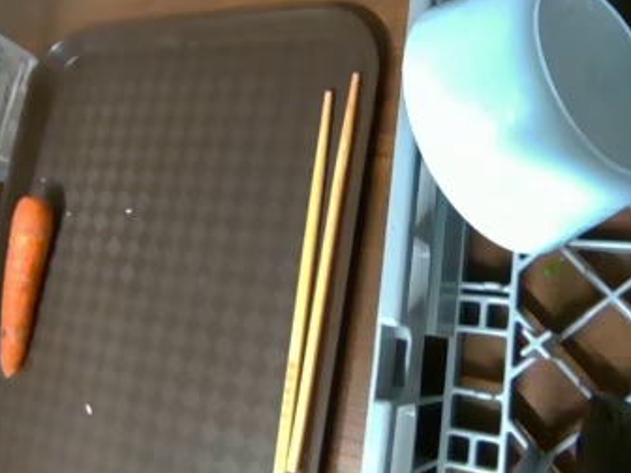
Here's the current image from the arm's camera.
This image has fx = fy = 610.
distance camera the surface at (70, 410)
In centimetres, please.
42.0 centimetres
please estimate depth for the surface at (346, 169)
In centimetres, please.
36.8 centimetres
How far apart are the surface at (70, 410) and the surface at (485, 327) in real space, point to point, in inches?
11.4 inches
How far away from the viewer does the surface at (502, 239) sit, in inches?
9.7 inches
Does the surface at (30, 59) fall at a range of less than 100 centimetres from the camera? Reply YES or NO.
YES
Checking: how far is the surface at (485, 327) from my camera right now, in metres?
0.311 metres
